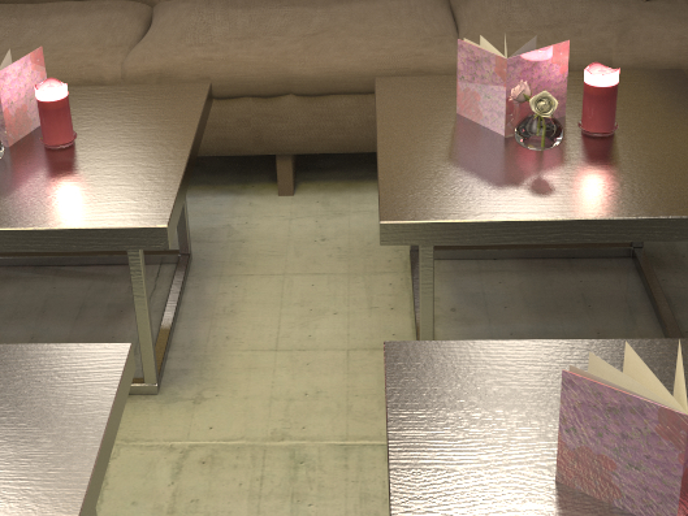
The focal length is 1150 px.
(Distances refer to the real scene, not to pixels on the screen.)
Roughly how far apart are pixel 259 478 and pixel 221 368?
0.34m

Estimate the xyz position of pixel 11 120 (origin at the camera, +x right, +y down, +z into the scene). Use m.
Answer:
(-0.67, -0.27, 2.25)

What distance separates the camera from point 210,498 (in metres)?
1.98

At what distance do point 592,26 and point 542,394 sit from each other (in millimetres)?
1471

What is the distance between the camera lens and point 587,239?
1.96m

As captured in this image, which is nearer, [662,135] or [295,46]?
[662,135]

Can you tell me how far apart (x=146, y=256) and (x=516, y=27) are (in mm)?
1042

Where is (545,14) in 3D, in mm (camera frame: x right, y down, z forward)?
(497, -601, 2842)

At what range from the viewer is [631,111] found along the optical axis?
231 centimetres

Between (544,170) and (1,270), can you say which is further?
(1,270)

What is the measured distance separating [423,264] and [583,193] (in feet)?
1.00

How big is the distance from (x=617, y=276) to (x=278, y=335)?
0.76 m

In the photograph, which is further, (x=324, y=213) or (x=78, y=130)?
(x=324, y=213)

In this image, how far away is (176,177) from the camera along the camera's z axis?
6.94 feet

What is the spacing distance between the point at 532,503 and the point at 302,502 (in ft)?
2.24

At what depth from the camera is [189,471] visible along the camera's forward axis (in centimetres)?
204

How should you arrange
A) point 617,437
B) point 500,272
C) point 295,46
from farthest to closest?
point 295,46 → point 500,272 → point 617,437

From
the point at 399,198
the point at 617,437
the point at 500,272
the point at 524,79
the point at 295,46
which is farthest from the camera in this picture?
the point at 295,46

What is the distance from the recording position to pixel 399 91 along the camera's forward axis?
7.99 feet

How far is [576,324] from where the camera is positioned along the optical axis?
7.89 ft

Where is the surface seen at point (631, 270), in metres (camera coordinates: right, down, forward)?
(0.63, 0.03, 2.58)

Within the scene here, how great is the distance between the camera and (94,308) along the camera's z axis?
2.50 metres

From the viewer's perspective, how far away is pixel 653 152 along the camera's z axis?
2143 mm
